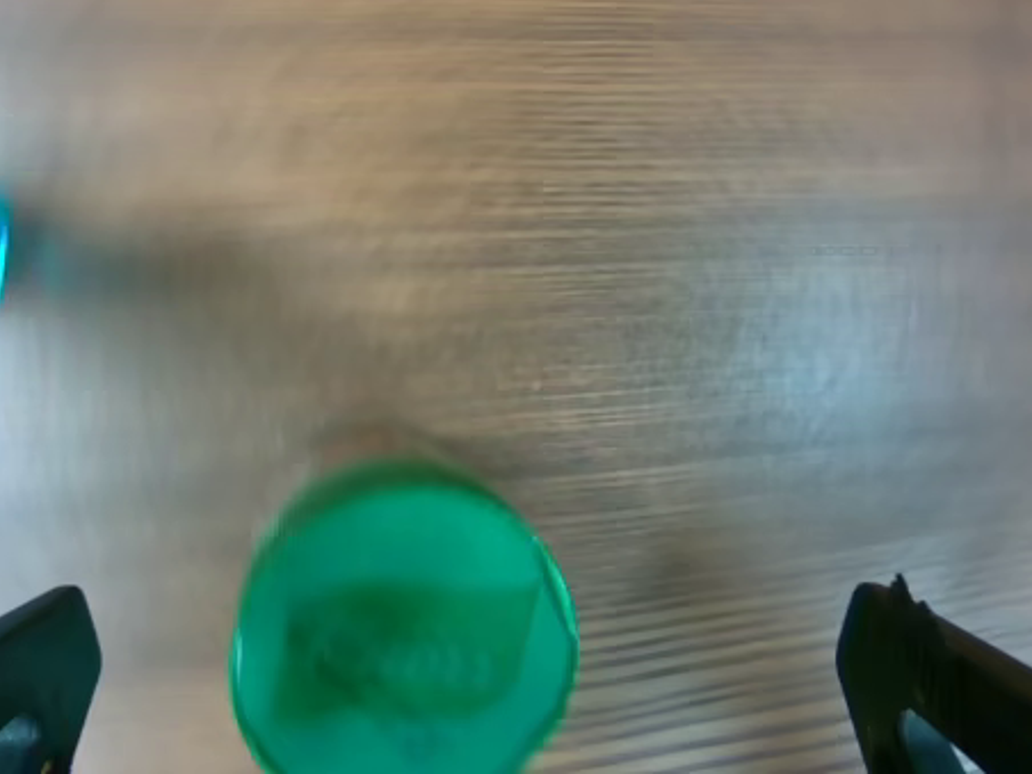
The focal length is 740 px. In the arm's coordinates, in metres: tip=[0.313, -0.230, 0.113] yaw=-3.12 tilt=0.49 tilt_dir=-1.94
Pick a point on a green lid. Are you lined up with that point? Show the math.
Green lid: at (402, 663)
Spot straight below the gripper: (421, 547)
Error right in the picture ≈ -0.003 m
Error up in the picture ≈ -0.021 m
Picture right, in the arm's axes = (cos(yaw), sin(yaw)) = (cos(-3.12), sin(-3.12)) = (-1.000, -0.022)
Picture up, in the arm's axes = (-sin(yaw), cos(yaw)) = (0.022, -1.000)
Move = error right * picture right + error up * picture up = -0.003 * (-1.000, -0.022) + (-0.021) * (0.022, -1.000) = (0.003, 0.021) m
Goal = tip + move = (0.313, -0.230) + (0.003, 0.021) = (0.316, -0.209) m
Distance to move = sqrt(0.003^2 + 0.021^2) = 0.021 m
Lined up (within 0.02 m)? 0.021 >= 0.02, so no
